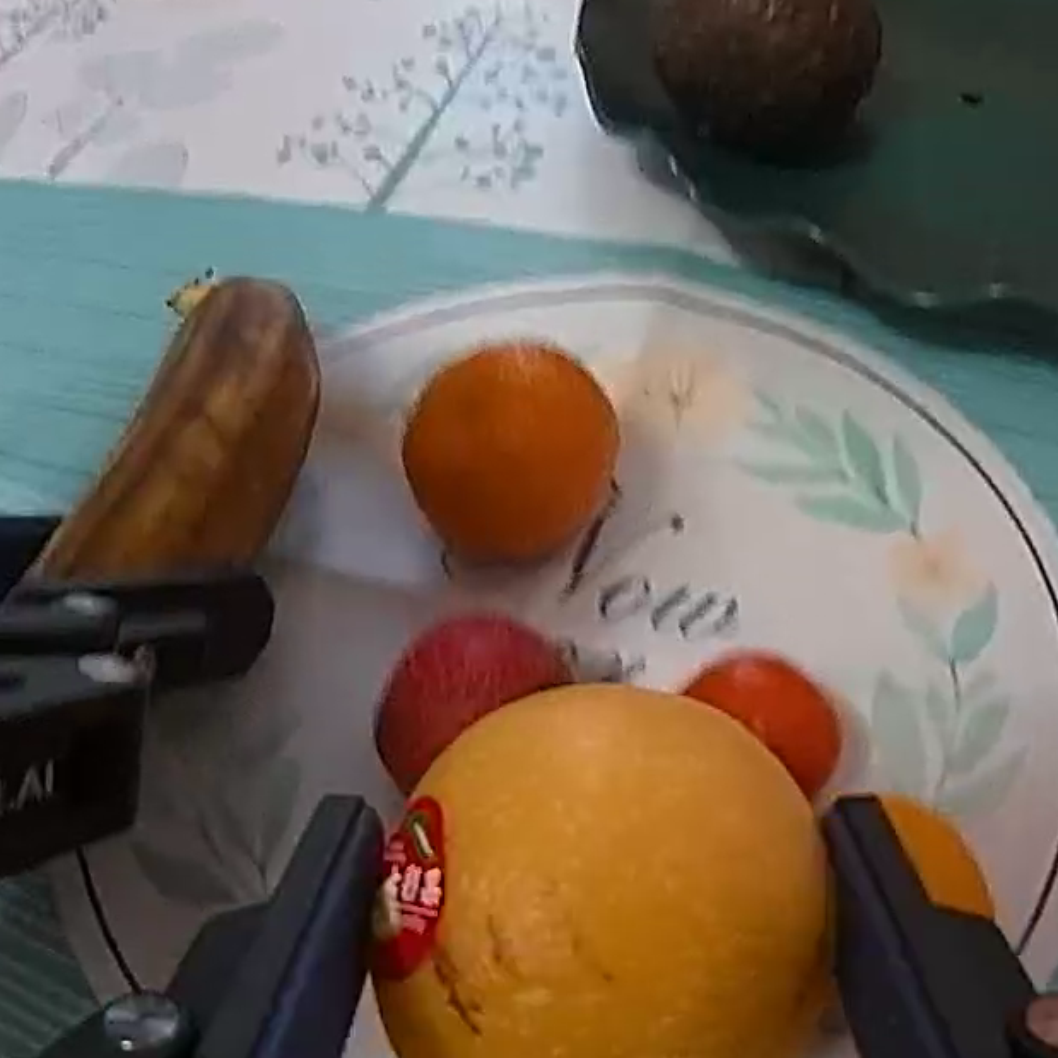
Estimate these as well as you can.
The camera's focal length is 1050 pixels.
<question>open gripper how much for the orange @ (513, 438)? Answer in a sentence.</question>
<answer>A grasp on the orange @ (513, 438) requires a jaw opening of about 3.9cm.</answer>
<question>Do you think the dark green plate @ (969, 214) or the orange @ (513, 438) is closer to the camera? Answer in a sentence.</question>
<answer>Of the orange @ (513, 438) and the dark green plate @ (969, 214), the one nearer the lens is the orange.</answer>
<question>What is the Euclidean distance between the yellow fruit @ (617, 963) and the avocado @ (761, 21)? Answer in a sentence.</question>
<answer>distance from the yellow fruit @ (617, 963) to the avocado @ (761, 21) is roughly 22.2cm</answer>
